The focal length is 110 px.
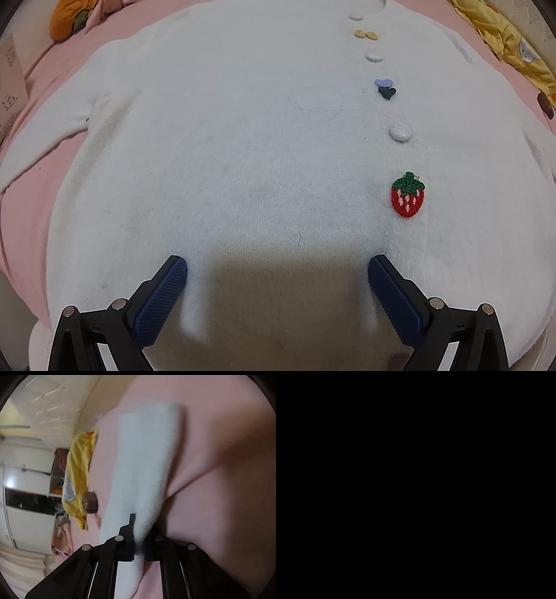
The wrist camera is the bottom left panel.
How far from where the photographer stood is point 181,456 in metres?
0.10

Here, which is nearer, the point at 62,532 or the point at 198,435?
the point at 198,435

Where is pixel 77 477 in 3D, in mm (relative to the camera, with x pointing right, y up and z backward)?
(-223, 51, -356)

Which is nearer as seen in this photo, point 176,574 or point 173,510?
point 176,574

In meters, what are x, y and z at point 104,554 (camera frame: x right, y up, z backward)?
(-0.023, -0.044, -0.061)

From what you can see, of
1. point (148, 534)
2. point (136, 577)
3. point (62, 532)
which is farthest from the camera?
point (62, 532)

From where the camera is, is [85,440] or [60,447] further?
[60,447]

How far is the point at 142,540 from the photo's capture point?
3.47 inches

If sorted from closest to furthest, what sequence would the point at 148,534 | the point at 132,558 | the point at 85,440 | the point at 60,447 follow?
the point at 132,558, the point at 148,534, the point at 85,440, the point at 60,447

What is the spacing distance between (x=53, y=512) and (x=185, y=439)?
190.9cm

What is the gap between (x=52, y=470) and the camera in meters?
1.16

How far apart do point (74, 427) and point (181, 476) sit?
22.23 inches

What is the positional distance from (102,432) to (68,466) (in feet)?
0.60

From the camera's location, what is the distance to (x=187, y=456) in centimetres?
9.3

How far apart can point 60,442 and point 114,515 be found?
36.79 inches

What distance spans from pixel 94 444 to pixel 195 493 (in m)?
0.36

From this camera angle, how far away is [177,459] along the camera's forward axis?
9.9 centimetres

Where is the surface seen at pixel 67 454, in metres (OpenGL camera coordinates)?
(-0.774, 0.404, -0.942)

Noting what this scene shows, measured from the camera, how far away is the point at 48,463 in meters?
1.11

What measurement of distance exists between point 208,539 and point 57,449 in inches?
55.35

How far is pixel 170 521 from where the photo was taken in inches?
4.08

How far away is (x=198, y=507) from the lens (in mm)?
84

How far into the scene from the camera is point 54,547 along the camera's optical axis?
0.89m
